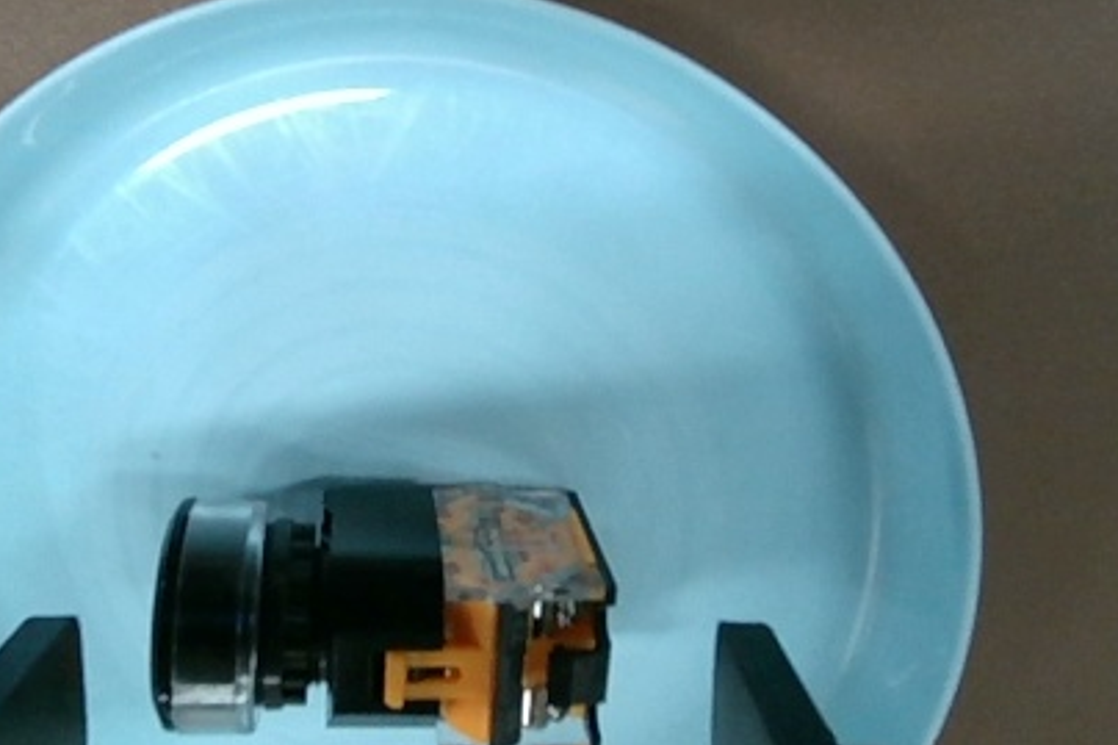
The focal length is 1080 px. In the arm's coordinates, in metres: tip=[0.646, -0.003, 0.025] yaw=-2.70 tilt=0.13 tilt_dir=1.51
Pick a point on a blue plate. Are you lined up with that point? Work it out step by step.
Blue plate: pixel (355, 228)
Spot straight below the gripper: (398, 680)
Offset right in the picture ~ -0.008 m
Offset up in the picture ~ 0.067 m
Picture right, in the arm's axes = (cos(yaw), sin(yaw)) = (cos(-2.70), sin(-2.70)) = (-0.904, -0.427)
Picture up, in the arm's axes = (-sin(yaw), cos(yaw)) = (0.427, -0.904)
Move = offset right * picture right + offset up * picture up = -0.008 * (-0.904, -0.427) + 0.067 * (0.427, -0.904) = (0.036, -0.057) m
Target = tip + move = (0.646, -0.003) + (0.036, -0.057) = (0.682, -0.060) m
Length of the move = sqrt(0.036**2 + (-0.057)**2) = 0.067 m
Lined up (within 0.02 m)? 0.067 >= 0.02, so no
